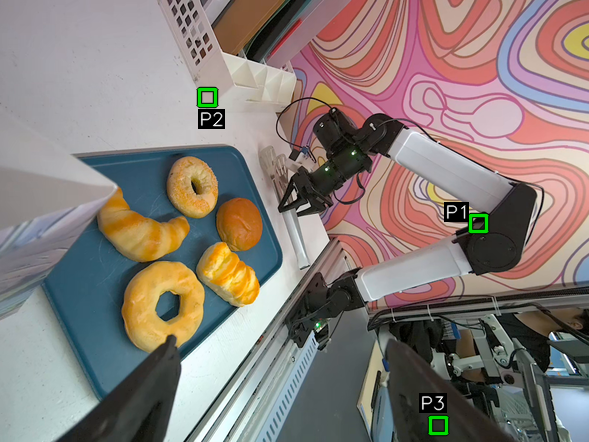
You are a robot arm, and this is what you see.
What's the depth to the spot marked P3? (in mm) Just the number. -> 68
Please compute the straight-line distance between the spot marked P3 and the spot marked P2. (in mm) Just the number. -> 551
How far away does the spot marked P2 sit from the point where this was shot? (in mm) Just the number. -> 488
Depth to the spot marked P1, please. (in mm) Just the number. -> 433
